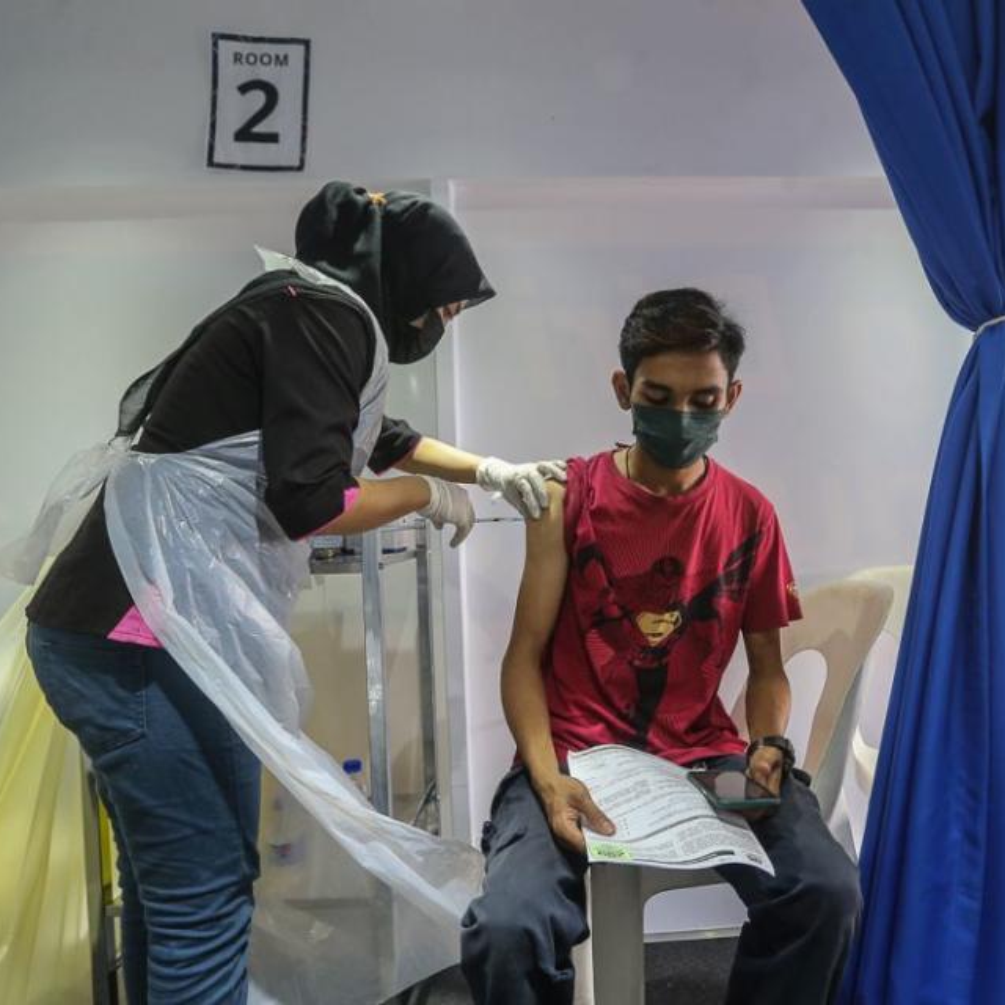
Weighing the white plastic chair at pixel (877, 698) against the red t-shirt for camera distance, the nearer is the red t-shirt.
